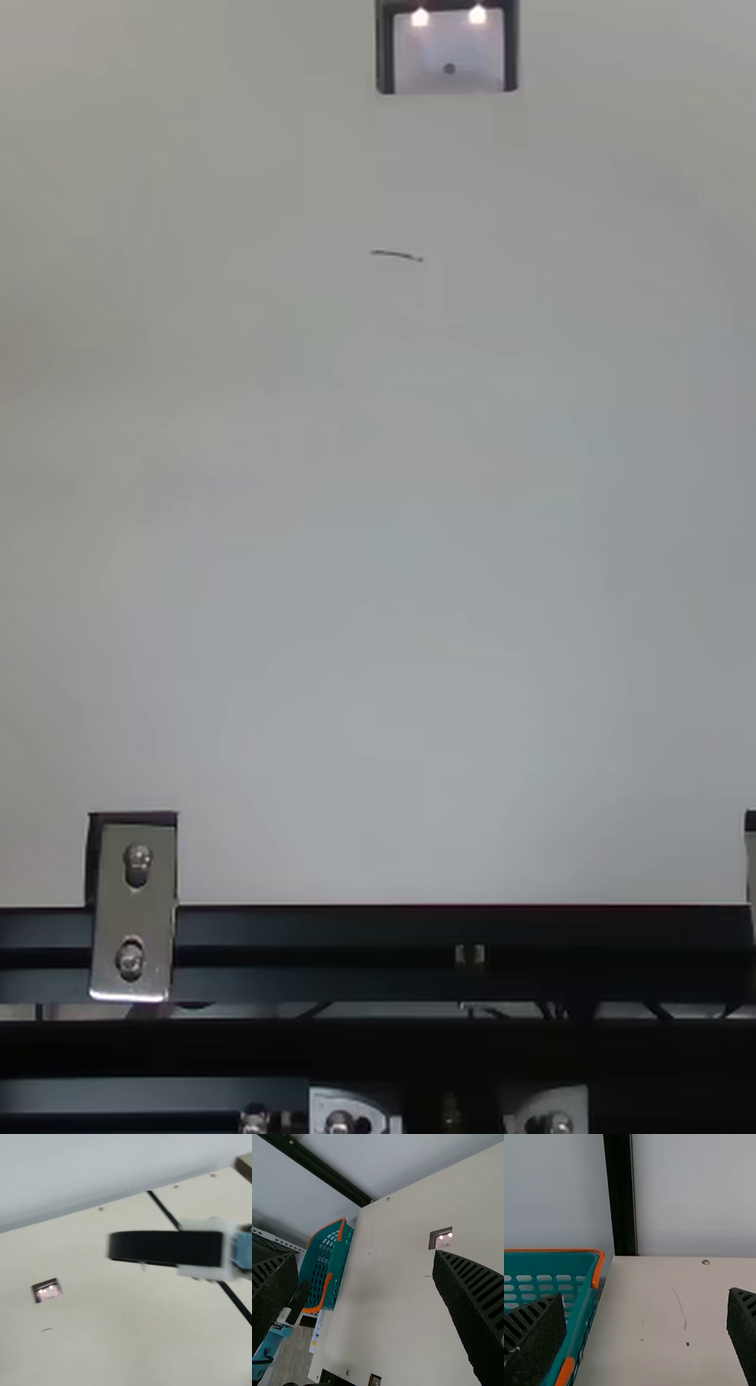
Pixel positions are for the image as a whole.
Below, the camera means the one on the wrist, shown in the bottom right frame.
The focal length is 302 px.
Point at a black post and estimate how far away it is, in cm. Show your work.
Position in the image: (622, 1192)
Opposite edges: (608, 1185), (633, 1184)
Size in pixels = sqrt((633 - 608)^2 + (1185 - 1184)^2) = 25 px
Actual size: about 4.2 cm
Depth = focal length * actual size / size in pixels = 302 * 4.2 / 25 = 50.7 cm
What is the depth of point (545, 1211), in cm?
55.8
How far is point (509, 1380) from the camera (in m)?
0.089
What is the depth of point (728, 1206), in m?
0.551
